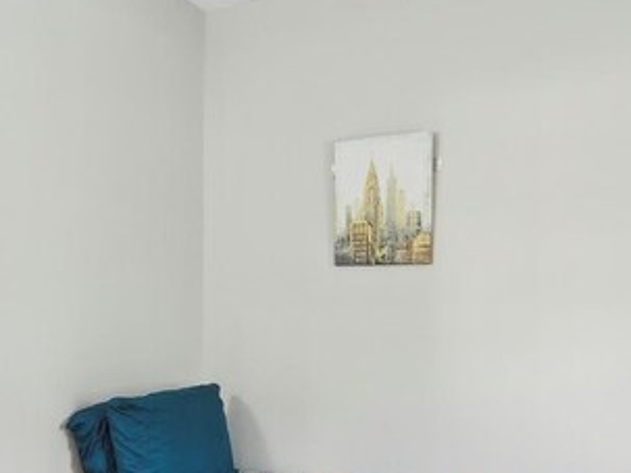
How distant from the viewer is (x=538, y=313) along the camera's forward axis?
245 cm

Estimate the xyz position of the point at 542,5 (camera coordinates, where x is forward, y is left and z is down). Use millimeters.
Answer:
(2598, -849, -851)

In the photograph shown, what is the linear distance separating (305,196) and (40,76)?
3.74 feet

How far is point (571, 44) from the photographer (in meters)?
2.53

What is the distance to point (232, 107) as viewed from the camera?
10.4 ft

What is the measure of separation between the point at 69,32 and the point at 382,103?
1222 mm

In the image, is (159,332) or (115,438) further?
(159,332)

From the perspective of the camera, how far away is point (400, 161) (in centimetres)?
273

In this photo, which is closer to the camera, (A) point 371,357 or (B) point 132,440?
(B) point 132,440

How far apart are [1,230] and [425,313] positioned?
1568 millimetres

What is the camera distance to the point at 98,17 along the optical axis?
2616 mm

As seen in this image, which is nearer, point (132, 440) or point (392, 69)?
point (132, 440)

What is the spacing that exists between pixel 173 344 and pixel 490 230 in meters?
1.42

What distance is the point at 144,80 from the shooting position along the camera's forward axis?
2.84 m

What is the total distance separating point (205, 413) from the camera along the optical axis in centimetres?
259

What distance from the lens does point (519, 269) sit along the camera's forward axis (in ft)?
8.21

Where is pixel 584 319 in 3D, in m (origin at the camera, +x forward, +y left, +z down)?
(2.38, -0.97, 0.31)

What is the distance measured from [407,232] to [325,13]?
1.04m

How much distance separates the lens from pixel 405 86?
2.80 meters

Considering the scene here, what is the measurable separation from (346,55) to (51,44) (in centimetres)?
119

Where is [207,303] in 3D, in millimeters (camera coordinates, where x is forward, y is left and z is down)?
(3096, 509, 321)
